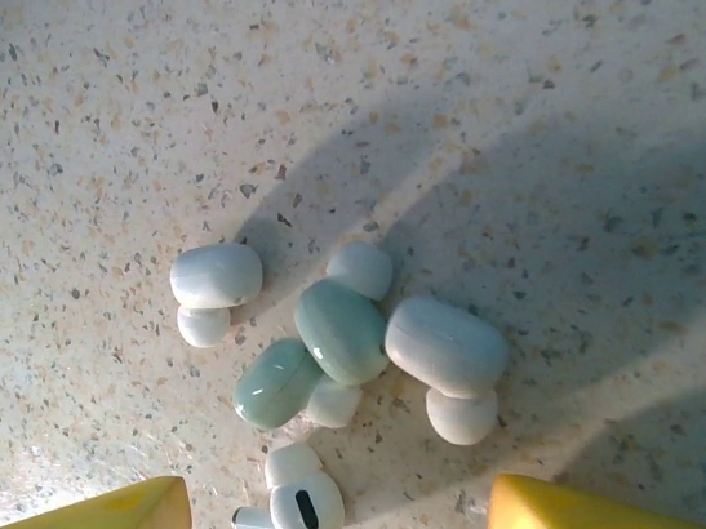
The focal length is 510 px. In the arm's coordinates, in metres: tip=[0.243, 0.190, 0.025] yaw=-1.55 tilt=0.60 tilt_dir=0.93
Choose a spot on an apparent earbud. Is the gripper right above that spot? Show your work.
Apparent earbud: pixel (305, 516)
Going straight down, the gripper lands at: (375, 469)
Offset right in the picture ~ -0.009 m
Offset up in the picture ~ -0.007 m
Picture right, in the arm's axes = (cos(yaw), sin(yaw)) = (cos(-1.55), sin(-1.55)) = (0.021, -1.000)
Picture up, in the arm's axes = (-sin(yaw), cos(yaw)) = (1.000, 0.021)
Move = offset right * picture right + offset up * picture up = -0.009 * (0.021, -1.000) + (-0.007) * (1.000, 0.021) = (-0.007, 0.009) m
New position = tip + move = (0.243, 0.190) + (-0.007, 0.009) = (0.236, 0.199) m
Length of the move = sqrt((-0.007)**2 + 0.009**2) = 0.011 m
Lined up (within 0.02 m)? 0.011 < 0.02, so yes
